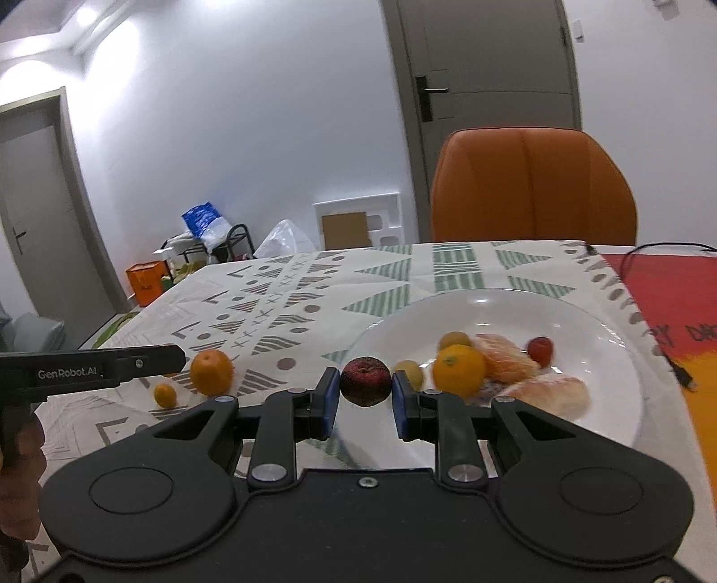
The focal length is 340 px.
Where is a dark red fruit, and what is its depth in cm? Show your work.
Location: (365, 380)
Opposite edges: (366, 356), (366, 407)
Apparent size = 407 - 356 = 51 px
True size ~ 2.0 cm
Distance from the camera = focal length * true size / apparent size = 340 * 2.0 / 51 = 13.3 cm
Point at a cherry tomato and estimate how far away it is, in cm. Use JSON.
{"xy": [540, 350], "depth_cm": 22.3}
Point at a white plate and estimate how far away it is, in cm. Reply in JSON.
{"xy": [596, 332], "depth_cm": 20.7}
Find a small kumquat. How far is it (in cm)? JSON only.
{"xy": [165, 395], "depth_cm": 25.9}
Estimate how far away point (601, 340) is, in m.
0.201
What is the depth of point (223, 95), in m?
1.519
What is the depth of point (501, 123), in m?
1.337
